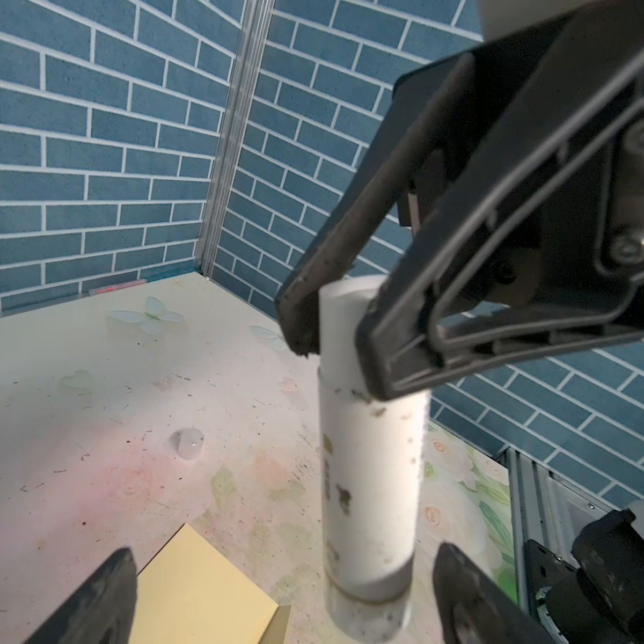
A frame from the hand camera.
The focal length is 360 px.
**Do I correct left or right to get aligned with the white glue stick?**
Right

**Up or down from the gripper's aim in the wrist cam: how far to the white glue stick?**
Up 40 mm

